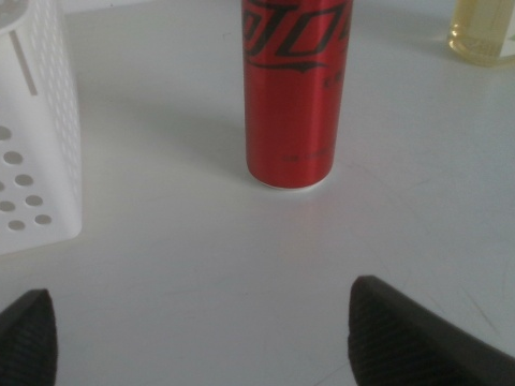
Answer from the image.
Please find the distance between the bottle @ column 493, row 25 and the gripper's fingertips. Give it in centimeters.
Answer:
37.2
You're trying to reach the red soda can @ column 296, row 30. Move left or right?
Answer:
right
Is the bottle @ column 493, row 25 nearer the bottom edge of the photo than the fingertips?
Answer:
no
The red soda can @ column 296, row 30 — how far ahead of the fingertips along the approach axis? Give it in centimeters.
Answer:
13.4
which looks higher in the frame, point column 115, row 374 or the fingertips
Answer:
the fingertips
